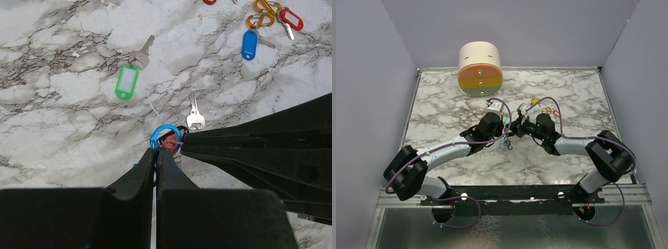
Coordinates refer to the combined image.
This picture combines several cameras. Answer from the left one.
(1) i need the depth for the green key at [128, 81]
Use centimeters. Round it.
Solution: 26 cm.
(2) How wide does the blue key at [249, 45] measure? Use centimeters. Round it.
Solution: 2 cm.
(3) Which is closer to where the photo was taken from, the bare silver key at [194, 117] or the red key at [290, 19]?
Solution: The bare silver key.
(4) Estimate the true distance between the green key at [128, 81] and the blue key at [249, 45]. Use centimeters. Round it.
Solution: 19 cm.
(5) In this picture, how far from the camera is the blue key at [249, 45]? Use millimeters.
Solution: 306 mm.
